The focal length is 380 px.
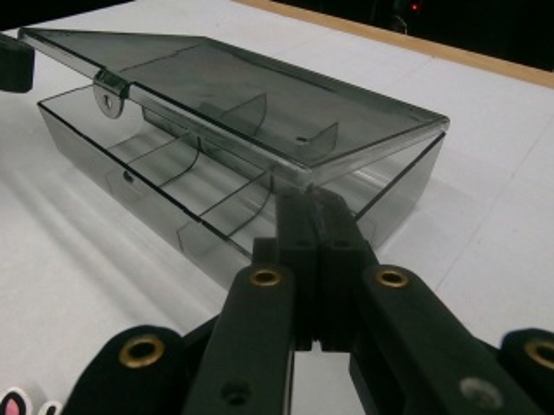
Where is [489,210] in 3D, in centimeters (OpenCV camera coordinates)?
(11.8, 0.1, 20.9)

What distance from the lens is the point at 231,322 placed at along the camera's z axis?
0.190ft

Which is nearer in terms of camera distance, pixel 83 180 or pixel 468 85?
pixel 83 180

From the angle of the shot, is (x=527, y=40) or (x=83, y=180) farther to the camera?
(x=527, y=40)

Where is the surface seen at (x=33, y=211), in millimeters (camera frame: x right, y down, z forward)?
(-133, 2, 205)

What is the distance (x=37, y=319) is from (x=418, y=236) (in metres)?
0.180

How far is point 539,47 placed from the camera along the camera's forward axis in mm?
1335

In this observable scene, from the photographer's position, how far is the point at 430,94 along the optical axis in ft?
1.032

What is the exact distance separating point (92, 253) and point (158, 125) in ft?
0.360

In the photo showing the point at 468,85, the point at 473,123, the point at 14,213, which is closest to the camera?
the point at 14,213

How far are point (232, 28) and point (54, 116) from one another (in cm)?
29.5

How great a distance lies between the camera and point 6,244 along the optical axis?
0.187 metres

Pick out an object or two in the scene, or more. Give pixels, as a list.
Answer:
- lid (257, 89)

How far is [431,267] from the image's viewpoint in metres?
0.179

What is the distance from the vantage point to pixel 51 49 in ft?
0.619

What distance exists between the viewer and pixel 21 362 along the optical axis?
14.3cm

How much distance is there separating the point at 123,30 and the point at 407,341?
473 millimetres

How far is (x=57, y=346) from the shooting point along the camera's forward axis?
14.8 centimetres
